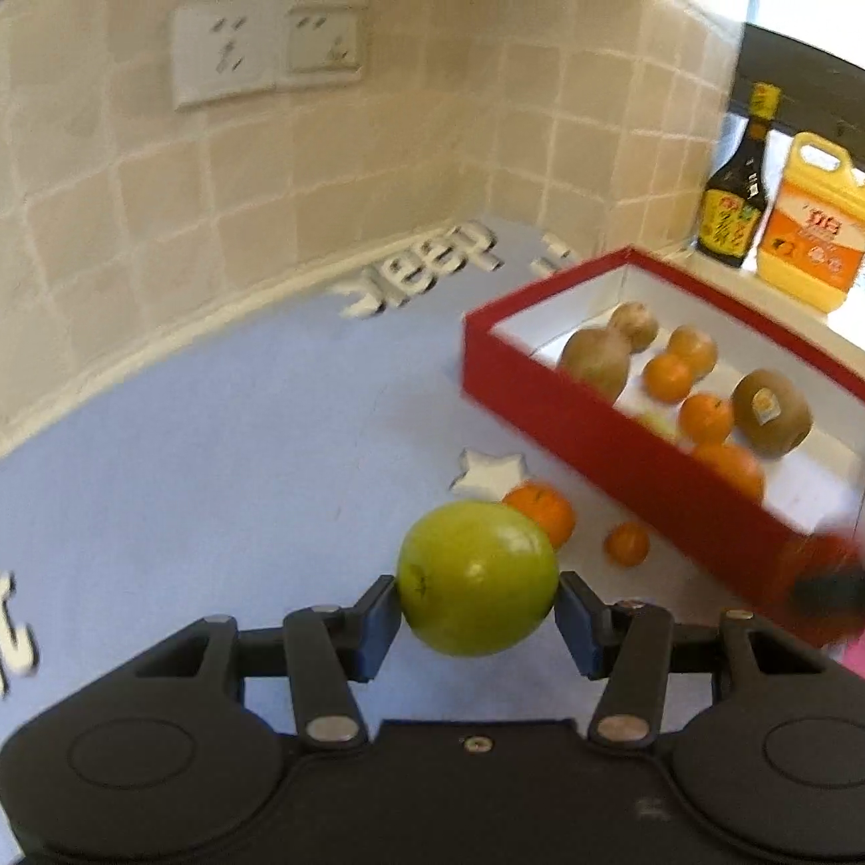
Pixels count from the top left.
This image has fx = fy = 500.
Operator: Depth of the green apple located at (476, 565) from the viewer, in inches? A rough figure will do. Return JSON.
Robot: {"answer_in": 5}
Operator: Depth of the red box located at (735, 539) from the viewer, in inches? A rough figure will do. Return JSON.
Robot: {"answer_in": 10}
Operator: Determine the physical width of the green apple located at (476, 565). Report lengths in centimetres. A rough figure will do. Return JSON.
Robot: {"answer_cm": 5}
